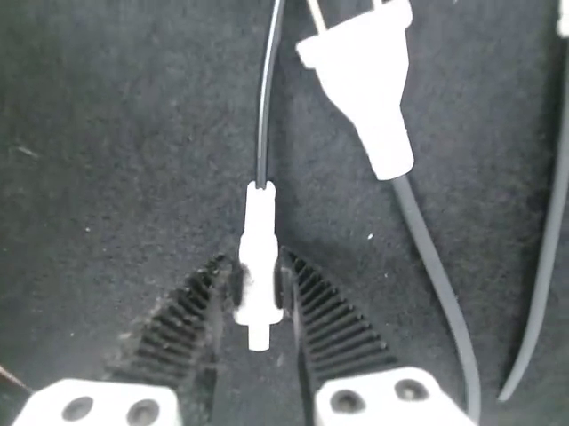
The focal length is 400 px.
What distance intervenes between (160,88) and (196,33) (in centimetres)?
1.7

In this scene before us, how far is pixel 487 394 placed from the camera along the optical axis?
0.151 meters

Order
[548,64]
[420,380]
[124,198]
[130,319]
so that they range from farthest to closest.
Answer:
1. [130,319]
2. [124,198]
3. [548,64]
4. [420,380]

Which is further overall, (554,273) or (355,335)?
(554,273)

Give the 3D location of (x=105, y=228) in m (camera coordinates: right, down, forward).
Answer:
(-0.053, 0.006, 0.123)

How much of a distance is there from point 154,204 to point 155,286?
0.030m

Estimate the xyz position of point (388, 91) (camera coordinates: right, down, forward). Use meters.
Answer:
(0.026, -0.028, 0.098)

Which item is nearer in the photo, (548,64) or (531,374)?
(548,64)

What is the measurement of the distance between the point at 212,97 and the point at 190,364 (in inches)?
2.52

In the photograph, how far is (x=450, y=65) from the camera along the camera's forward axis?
9.9cm

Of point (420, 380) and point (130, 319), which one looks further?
point (130, 319)

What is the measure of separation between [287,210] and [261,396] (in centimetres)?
8.1

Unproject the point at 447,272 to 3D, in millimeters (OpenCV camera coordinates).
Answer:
(53, 21, 127)

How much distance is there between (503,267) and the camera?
0.410 ft

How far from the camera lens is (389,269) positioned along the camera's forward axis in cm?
12.7

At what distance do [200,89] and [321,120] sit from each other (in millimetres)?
32

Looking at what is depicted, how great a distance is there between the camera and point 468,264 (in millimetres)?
125

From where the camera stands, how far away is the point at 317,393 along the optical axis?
0.248 ft

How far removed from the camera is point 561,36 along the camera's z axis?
0.095 metres

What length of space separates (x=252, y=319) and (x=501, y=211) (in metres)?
0.077

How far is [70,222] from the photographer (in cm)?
12.2

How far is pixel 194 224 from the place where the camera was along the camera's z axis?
0.121m

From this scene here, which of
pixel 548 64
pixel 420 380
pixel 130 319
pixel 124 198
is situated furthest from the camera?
pixel 130 319
